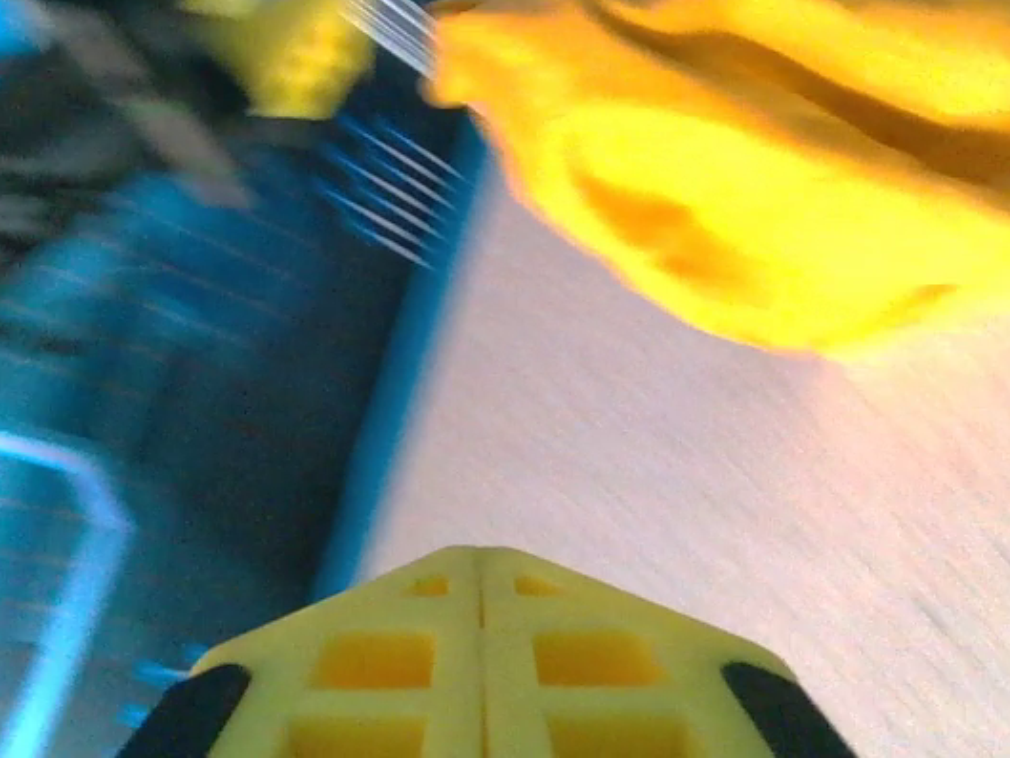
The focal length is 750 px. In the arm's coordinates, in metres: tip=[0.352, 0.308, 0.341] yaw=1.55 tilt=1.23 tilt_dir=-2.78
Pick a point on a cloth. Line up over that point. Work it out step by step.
Cloth: pixel (793, 123)
Spot straight below the gripper: right of the picture
Offset right in the picture ≈ 0.007 m (as if seen from straight overhead; perspective puts the point's pixel left of the landing spot)
Offset up in the picture ≈ 0.217 m
Picture right, in the arm's axes = (cos(yaw), sin(yaw)) = (cos(1.55), sin(1.55)) = (0.021, 1.000)
Picture up, in the arm's axes = (-sin(yaw), cos(yaw)) = (-1.000, 0.021)
Move = offset right * picture right + offset up * picture up = 0.007 * (0.021, 1.000) + 0.217 * (-1.000, 0.021) = (-0.217, 0.012) m
New position = tip + move = (0.352, 0.308) + (-0.217, 0.012) = (0.135, 0.320) m
Distance to move = sqrt((-0.217)^2 + 0.012^2) = 0.217 m
Lined up already (within 0.02 m)? 0.217 >= 0.02, so no
